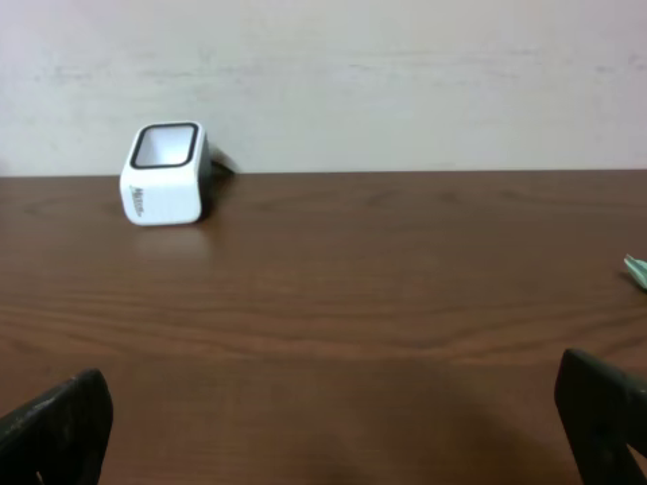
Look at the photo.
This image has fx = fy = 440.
### How far does the camera sit from the point at (232, 53) in centimeters?
From the viewpoint of this photo, the point at (232, 53) is 54.8 cm away.

### When you look at this picture and think about how far things are from the camera, which would you say is nearer, the point at (591, 464) or the point at (35, 108)?
Of the point at (591, 464) and the point at (35, 108), nearest the camera position is the point at (591, 464).

### Nearer to camera: the point at (383, 346), or the point at (126, 127)?
Weighing the point at (383, 346) against the point at (126, 127) for camera distance, the nearer is the point at (383, 346).

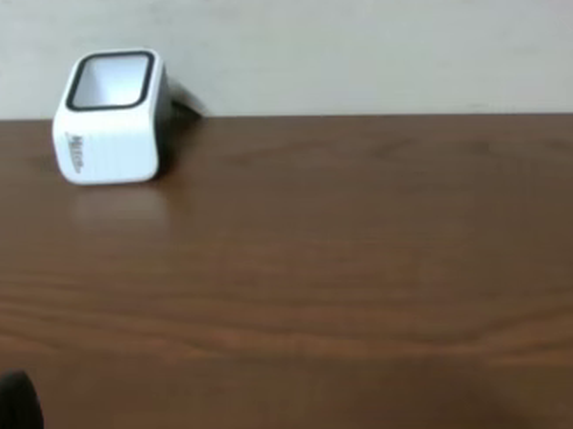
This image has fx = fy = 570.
### How far does the camera sit from the point at (141, 160) in centimeters?
From the viewpoint of this photo, the point at (141, 160) is 50.2 cm away.

### When you look at this picture and think about how far things are from the camera, which would you say is nearer, the point at (561, 410) or the point at (482, 254)?
Of the point at (561, 410) and the point at (482, 254), nearest the camera position is the point at (561, 410).

### Nearer to camera: the point at (391, 39), or the point at (174, 326)?
Weighing the point at (391, 39) against the point at (174, 326) for camera distance, the nearer is the point at (174, 326).

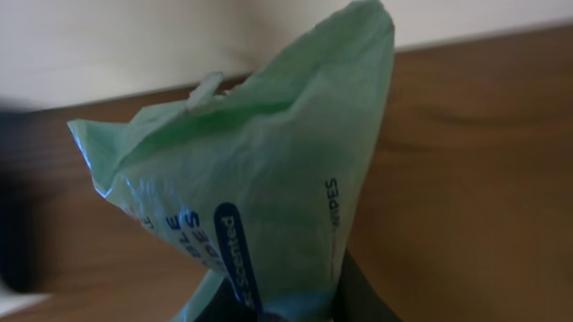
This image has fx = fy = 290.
### How far does the camera sit from the point at (522, 180) in centimeters?
From the viewpoint of this photo, the point at (522, 180) is 29.9 cm away.

### When you look at this picture and think about how far things are from the camera, which would you say is nearer, the point at (487, 265) or the point at (14, 23)?
Of the point at (487, 265) and the point at (14, 23), nearest the camera position is the point at (14, 23).

### Nearer to camera: the point at (435, 43), or the point at (409, 242)?
Weighing the point at (435, 43) against the point at (409, 242) for camera distance, the nearer is the point at (409, 242).

